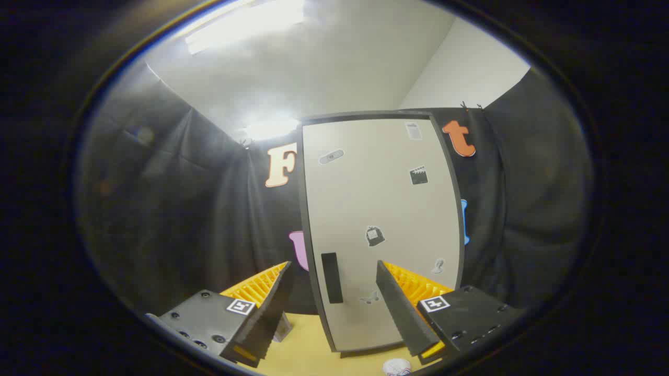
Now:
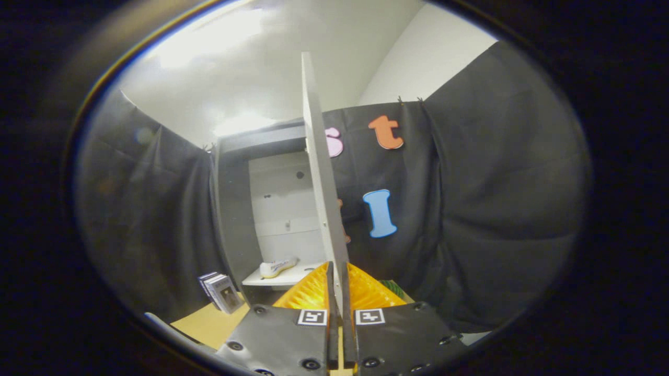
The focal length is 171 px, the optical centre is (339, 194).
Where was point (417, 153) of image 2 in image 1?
[488, 162]
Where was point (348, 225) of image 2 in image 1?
hidden
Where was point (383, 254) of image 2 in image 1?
hidden
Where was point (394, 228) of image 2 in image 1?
[467, 239]
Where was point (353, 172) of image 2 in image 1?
hidden
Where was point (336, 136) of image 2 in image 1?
hidden
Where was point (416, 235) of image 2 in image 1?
[483, 245]
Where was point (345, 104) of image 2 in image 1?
[392, 105]
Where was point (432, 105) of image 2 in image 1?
[493, 113]
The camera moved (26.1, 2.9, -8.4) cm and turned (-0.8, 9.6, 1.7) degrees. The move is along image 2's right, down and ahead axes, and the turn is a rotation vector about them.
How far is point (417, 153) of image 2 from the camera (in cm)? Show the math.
Match in image 1: (488, 162)
Lens distortion: too large to triangulate
Estimated depth: about 91.2 cm
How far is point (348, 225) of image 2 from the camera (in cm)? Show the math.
Match in image 1: hidden, so can't triangulate
Estimated depth: about 100.4 cm
